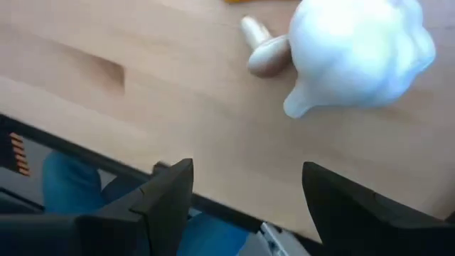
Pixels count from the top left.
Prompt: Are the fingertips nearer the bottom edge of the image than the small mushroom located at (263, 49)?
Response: Yes.

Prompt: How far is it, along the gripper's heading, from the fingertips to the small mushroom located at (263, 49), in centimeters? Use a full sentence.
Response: The gripper's remaining advance to be level with the small mushroom located at (263, 49) is 3.0 cm.

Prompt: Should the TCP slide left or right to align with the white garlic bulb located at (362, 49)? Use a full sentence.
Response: In the photo, the white garlic bulb located at (362, 49) is found to the right of the gripper.

